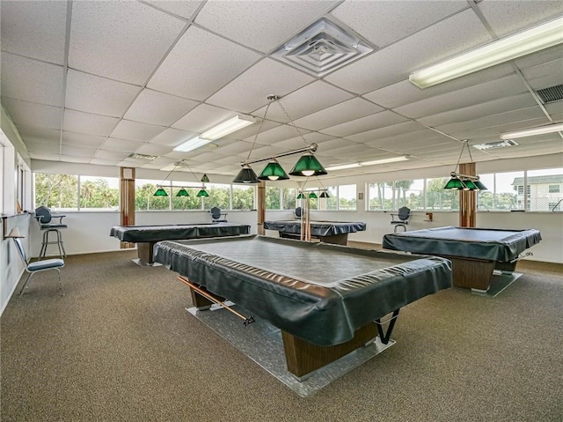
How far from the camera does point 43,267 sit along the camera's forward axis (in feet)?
12.6

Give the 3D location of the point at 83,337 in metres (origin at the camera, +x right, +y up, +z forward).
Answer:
(-1.96, -1.25, 2.77)

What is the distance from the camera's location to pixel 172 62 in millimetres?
2500

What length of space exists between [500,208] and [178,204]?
31.6 ft

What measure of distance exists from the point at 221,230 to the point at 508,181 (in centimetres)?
750

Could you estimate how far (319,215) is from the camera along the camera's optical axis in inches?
464

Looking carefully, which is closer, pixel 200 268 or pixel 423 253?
pixel 200 268

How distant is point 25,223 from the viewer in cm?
573

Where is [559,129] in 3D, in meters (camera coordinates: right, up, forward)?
(4.42, 1.29, 4.45)

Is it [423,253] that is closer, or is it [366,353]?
[366,353]

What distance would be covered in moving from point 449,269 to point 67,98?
445 cm

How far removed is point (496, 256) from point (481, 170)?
490 cm

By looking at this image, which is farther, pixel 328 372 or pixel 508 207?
pixel 508 207

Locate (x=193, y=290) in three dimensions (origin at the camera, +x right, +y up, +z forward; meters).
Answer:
(-1.10, -0.99, 3.48)

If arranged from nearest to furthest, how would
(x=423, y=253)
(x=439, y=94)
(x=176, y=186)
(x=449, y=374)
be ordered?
(x=449, y=374) → (x=439, y=94) → (x=423, y=253) → (x=176, y=186)

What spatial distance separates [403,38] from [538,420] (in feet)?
8.99

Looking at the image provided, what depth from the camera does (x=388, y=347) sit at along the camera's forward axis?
8.56ft

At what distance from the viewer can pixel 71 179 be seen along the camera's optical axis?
782cm

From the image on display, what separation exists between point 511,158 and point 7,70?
31.4ft

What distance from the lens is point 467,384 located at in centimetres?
207

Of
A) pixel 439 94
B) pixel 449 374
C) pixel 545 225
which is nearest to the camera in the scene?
pixel 449 374

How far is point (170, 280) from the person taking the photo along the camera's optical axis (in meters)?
4.90

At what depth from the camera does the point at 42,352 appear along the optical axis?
2.49 m
